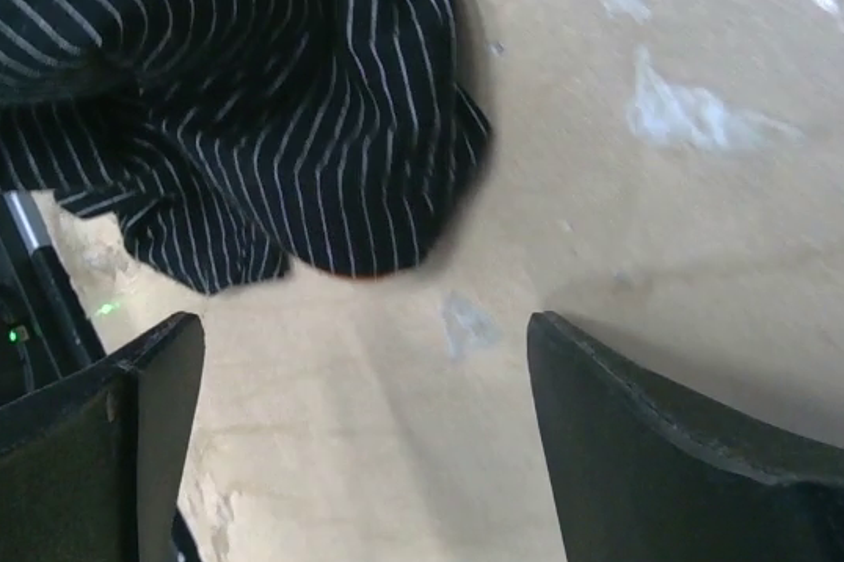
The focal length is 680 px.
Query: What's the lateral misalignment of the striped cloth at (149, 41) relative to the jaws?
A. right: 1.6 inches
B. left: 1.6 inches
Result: B
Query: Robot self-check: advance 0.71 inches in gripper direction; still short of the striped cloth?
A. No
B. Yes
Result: B
